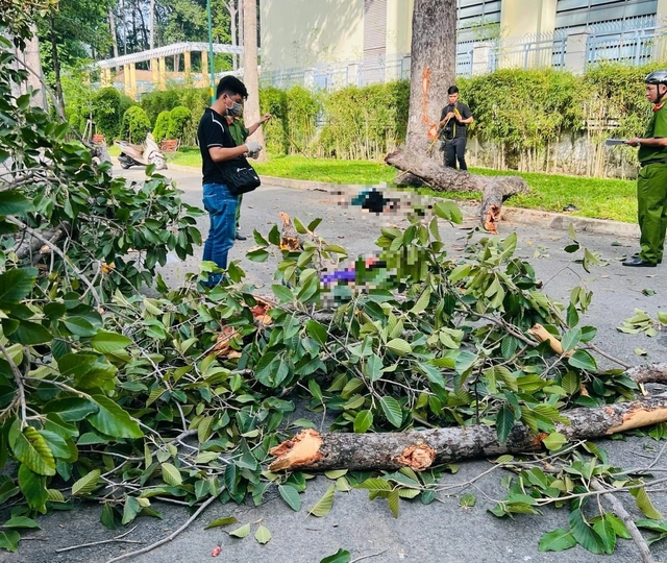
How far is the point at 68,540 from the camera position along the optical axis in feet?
7.46

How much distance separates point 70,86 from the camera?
26.6 metres

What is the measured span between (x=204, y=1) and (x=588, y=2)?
2438 inches

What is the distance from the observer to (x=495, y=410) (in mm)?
2979

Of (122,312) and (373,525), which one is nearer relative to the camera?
(373,525)

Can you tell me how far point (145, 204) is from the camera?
4.44 meters

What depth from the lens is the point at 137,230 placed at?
423cm

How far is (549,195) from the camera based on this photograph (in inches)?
383

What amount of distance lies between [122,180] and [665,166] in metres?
4.91

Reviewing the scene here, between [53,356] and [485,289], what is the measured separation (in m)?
2.09

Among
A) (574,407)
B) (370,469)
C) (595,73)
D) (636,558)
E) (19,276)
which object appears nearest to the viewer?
(19,276)

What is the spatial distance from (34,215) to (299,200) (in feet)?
24.0

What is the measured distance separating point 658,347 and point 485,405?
1.79 meters

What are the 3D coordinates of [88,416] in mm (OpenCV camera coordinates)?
(-602, 331, 1533)

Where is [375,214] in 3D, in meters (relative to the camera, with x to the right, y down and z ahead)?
(0.22, -0.35, 3.23)

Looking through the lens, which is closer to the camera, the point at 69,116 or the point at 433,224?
the point at 433,224

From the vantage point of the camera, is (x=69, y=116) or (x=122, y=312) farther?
(x=69, y=116)

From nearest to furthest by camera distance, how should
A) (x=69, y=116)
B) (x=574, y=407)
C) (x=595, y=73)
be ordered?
(x=574, y=407) → (x=595, y=73) → (x=69, y=116)

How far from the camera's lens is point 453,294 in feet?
10.8

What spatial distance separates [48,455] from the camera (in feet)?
4.71

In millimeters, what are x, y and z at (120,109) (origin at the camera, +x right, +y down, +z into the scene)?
(-9946, -8001, 29188)

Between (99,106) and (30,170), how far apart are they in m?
27.4

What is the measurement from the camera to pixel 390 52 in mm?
22047
